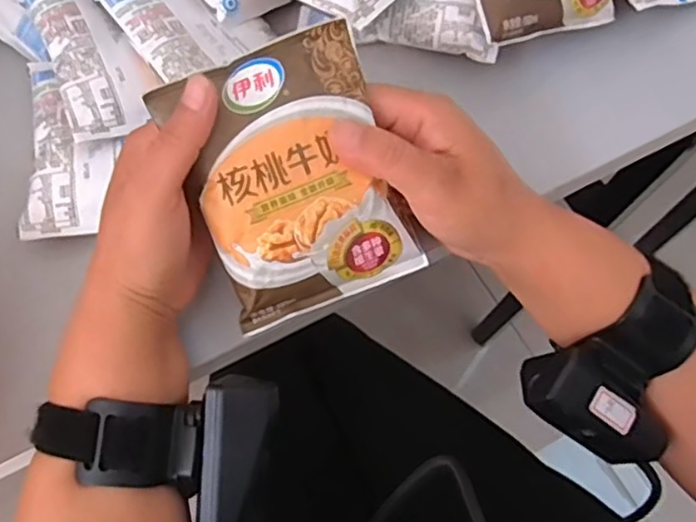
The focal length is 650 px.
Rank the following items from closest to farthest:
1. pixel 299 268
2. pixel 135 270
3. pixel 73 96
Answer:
pixel 135 270 → pixel 299 268 → pixel 73 96

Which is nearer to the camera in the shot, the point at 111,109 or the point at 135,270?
the point at 135,270

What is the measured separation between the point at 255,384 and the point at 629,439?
0.181 meters

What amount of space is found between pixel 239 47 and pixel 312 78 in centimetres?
11.1

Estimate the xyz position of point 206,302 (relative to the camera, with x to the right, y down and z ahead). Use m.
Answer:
(-0.080, 0.022, 0.350)

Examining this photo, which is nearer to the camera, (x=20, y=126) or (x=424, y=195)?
(x=424, y=195)

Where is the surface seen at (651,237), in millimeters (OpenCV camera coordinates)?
(399, -36, 919)

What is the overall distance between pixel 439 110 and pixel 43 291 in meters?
0.251

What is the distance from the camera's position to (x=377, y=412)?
30.18 inches

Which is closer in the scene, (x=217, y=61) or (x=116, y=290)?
(x=116, y=290)

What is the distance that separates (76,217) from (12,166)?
7.5 cm

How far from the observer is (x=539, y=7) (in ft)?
1.274

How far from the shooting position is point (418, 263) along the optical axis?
34.0cm

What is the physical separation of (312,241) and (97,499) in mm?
147

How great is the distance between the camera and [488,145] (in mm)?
323

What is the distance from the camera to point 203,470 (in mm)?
293

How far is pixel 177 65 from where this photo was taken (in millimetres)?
357

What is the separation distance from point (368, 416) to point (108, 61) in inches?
20.52

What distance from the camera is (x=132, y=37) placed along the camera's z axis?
36.6 cm

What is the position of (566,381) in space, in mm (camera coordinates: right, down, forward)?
(101, 56, 323)

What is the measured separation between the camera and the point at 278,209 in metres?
0.300

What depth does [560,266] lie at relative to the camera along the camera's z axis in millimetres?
324

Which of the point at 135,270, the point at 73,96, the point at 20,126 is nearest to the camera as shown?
the point at 135,270
